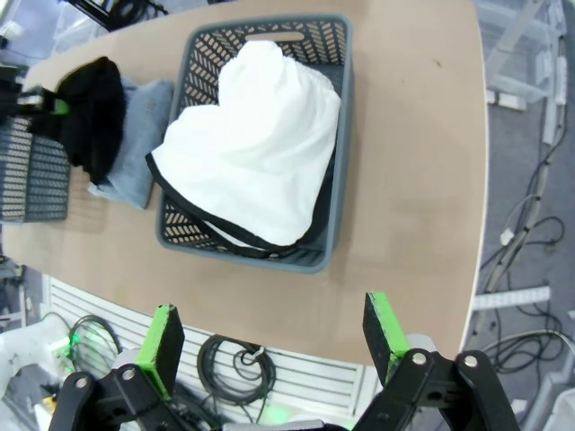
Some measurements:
the pale denim garment located at [128, 184] is the destination; in depth from the camera, the white garment located at [246, 159] goes farther
direction to move the pale denim garment located at [128, 184] to reach the grey basket located at [324, 48], left or right: right
The displacement taking the white garment located at [246, 159] to the grey basket located at [324, 48], expressed in the camera's left/right, up/down and forward/back, is 0.094 m to the right, 0.176 m up and 0.075 m forward.
Along the image's vertical axis, the pale denim garment located at [128, 184] is displaced from the grey basket located at [324, 48] in this direction: down.
